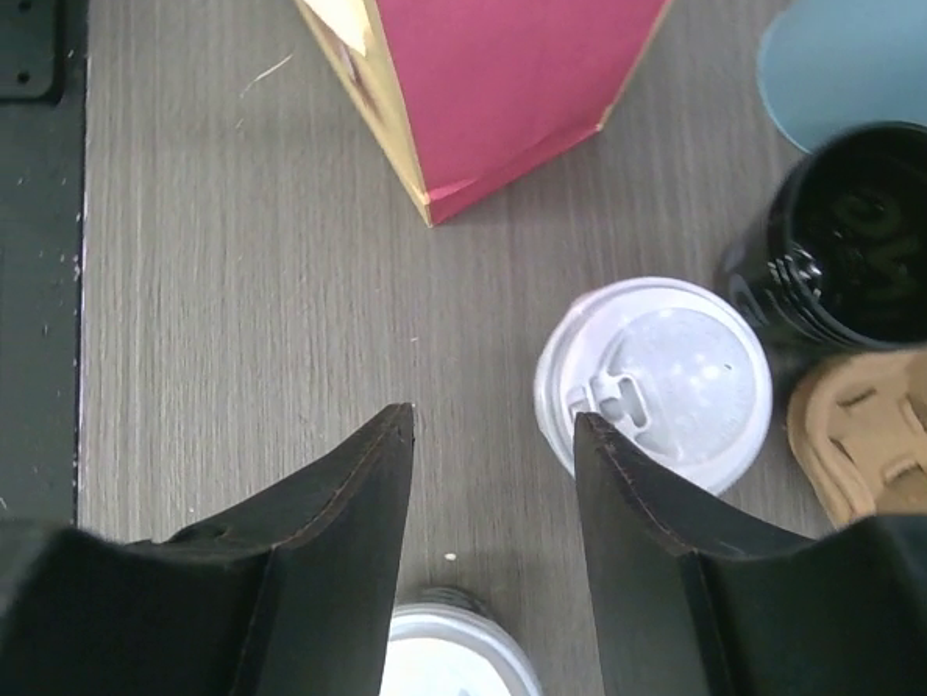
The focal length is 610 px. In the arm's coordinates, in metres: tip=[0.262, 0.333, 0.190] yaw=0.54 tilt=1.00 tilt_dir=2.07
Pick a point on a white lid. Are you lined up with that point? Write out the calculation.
White lid: pixel (657, 355)
Spot straight below the gripper: (473, 427)
Gap right in the image ~ 0.065 m
Gap up in the image ~ 0.027 m
Image right, in the arm's axes = (cos(yaw), sin(yaw)) = (cos(0.54), sin(0.54)) = (0.858, 0.514)
Image up, in the arm's axes = (-sin(yaw), cos(yaw)) = (-0.514, 0.858)
Move = gap right * image right + gap up * image up = 0.065 * (0.858, 0.514) + 0.027 * (-0.514, 0.858) = (0.042, 0.057) m
Target = tip + move = (0.262, 0.333) + (0.042, 0.057) = (0.304, 0.390) m
Length of the move = sqrt(0.042**2 + 0.057**2) = 0.071 m
Lined up (within 0.02 m)? 0.071 >= 0.02, so no
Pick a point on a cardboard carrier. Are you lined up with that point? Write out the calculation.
Cardboard carrier: pixel (476, 80)
Spot straight below the gripper: (473, 427)
Gap right in the image ~ -0.004 m
Gap up in the image ~ 0.114 m
Image right, in the arm's axes = (cos(yaw), sin(yaw)) = (cos(0.54), sin(0.54)) = (0.858, 0.514)
Image up, in the arm's axes = (-sin(yaw), cos(yaw)) = (-0.514, 0.858)
Move = gap right * image right + gap up * image up = -0.004 * (0.858, 0.514) + 0.114 * (-0.514, 0.858) = (-0.062, 0.096) m
Target = tip + move = (0.262, 0.333) + (-0.062, 0.096) = (0.200, 0.429) m
Length of the move = sqrt((-0.062)**2 + 0.096**2) = 0.114 m
Lined up (within 0.02 m)? 0.114 >= 0.02, so no
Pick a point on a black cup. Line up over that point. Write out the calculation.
Black cup: pixel (871, 252)
Spot straight below the gripper: (473, 427)
Gap right in the image ~ 0.188 m
Gap up in the image ~ 0.084 m
Image right, in the arm's axes = (cos(yaw), sin(yaw)) = (cos(0.54), sin(0.54)) = (0.858, 0.514)
Image up, in the arm's axes = (-sin(yaw), cos(yaw)) = (-0.514, 0.858)
Move = gap right * image right + gap up * image up = 0.188 * (0.858, 0.514) + 0.084 * (-0.514, 0.858) = (0.118, 0.169) m
Target = tip + move = (0.262, 0.333) + (0.118, 0.169) = (0.380, 0.502) m
Length of the move = sqrt(0.118**2 + 0.169**2) = 0.206 m
Lined up to begin with (within 0.02 m)? 0.206 >= 0.02, so no
